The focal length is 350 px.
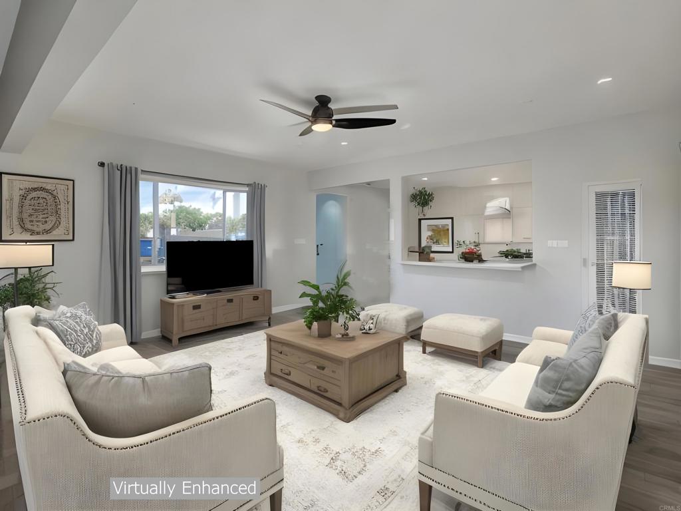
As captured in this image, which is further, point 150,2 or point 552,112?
point 552,112

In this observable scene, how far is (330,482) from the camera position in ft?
6.19

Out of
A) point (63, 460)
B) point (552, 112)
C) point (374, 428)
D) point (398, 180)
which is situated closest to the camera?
point (63, 460)

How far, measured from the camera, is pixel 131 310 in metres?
4.46

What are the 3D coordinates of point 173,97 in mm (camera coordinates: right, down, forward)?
(-1561, -1480, 3299)

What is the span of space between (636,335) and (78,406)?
238cm

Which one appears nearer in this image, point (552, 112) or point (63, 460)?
point (63, 460)

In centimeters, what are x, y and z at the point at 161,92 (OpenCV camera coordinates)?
(-162, -147, 318)

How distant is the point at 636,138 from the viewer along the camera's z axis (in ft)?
12.2

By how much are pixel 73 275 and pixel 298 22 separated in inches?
152

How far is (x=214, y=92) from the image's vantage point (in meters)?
3.20

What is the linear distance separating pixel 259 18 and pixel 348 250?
15.1 ft

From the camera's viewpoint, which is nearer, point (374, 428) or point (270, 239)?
point (374, 428)

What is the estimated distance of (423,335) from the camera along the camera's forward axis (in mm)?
3852

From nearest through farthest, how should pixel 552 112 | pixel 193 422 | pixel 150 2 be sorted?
pixel 193 422 → pixel 150 2 → pixel 552 112

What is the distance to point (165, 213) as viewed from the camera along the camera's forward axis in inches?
201

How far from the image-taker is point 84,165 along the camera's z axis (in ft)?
13.7

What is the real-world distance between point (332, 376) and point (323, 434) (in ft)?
1.31

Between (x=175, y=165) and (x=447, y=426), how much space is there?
4864 mm

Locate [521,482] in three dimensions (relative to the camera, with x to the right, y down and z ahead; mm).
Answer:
(695, 871, 1351)

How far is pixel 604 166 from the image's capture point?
3898 mm

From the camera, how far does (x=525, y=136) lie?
4.39 metres

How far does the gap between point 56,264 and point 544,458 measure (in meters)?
4.85
